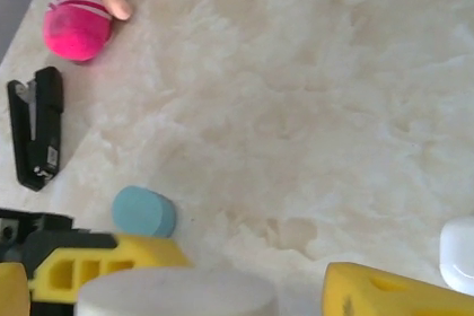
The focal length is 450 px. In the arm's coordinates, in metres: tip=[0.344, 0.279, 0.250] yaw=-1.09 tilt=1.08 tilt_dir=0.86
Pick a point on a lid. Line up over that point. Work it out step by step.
Lid: at (178, 305)
Going straight down, the gripper lands at: (232, 297)
Offset right in the image ≈ -0.013 m
Offset up in the image ≈ -0.001 m
Image right, in the arm's axes = (cos(yaw), sin(yaw)) = (cos(-1.09), sin(-1.09)) = (0.462, -0.887)
Image up, in the arm's axes = (-sin(yaw), cos(yaw)) = (0.887, 0.462)
Move = offset right × image right + offset up × image up = -0.013 × (0.462, -0.887) + (-0.001) × (0.887, 0.462) = (-0.007, 0.011) m
Target = tip + move = (0.344, 0.279) + (-0.007, 0.011) = (0.337, 0.290) m
Length of the move = √((-0.007)² + 0.011²) = 0.013 m
Lined up to begin with (within 0.02 m)? 0.013 < 0.02, so yes
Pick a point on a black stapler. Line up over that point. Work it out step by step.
Black stapler: at (35, 124)
Going straight down, the gripper lands at: (232, 297)
Offset right in the image ≈ -0.332 m
Offset up in the image ≈ 0.228 m
Image right, in the arm's axes = (cos(yaw), sin(yaw)) = (cos(-1.09), sin(-1.09)) = (0.462, -0.887)
Image up, in the arm's axes = (-sin(yaw), cos(yaw)) = (0.887, 0.462)
Move = offset right × image right + offset up × image up = -0.332 × (0.462, -0.887) + 0.228 × (0.887, 0.462) = (0.049, 0.400) m
Target = tip + move = (0.344, 0.279) + (0.049, 0.400) = (0.393, 0.679) m
Length of the move = √(0.049² + 0.400²) = 0.403 m
Lined up to begin with (within 0.02 m)? 0.403 ≥ 0.02, so no
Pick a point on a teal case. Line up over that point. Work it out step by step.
Teal case: at (145, 211)
Going straight down, the gripper lands at: (232, 297)
Offset right in the image ≈ -0.175 m
Offset up in the image ≈ 0.100 m
Image right, in the arm's axes = (cos(yaw), sin(yaw)) = (cos(-1.09), sin(-1.09)) = (0.462, -0.887)
Image up, in the arm's axes = (-sin(yaw), cos(yaw)) = (0.887, 0.462)
Move = offset right × image right + offset up × image up = -0.175 × (0.462, -0.887) + 0.100 × (0.887, 0.462) = (0.008, 0.201) m
Target = tip + move = (0.344, 0.279) + (0.008, 0.201) = (0.352, 0.480) m
Length of the move = √(0.008² + 0.201²) = 0.201 m
Lined up to begin with (within 0.02 m)? 0.201 ≥ 0.02, so no
